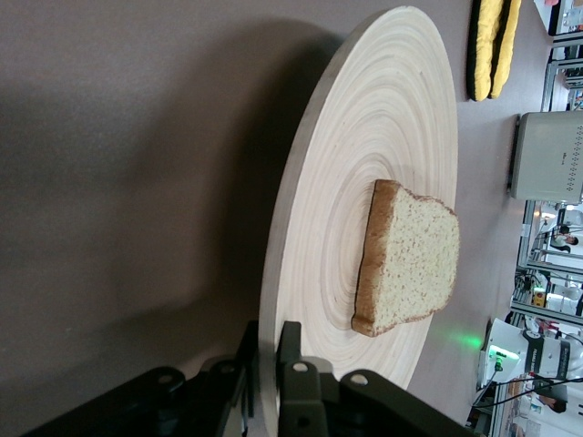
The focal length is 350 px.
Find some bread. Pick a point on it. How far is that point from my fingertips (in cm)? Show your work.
Where the fingertips would meet: at (272, 355), depth ≈ 16.4 cm
Bread: at (412, 241), depth ≈ 28.0 cm
Ahead = object depth − fingertip depth = 28.0 − 16.4 = 11.6 cm
Right of the fingertips ≈ 10.4 cm
Down from the fingertips ≈ -4.7 cm
Straight-line distance = √(ahead² + right² + down²) = √(11.6² + 10.4² + (-4.7)²) = 16.3 cm
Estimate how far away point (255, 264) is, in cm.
20.0
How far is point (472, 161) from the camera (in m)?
0.61
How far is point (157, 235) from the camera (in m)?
0.15
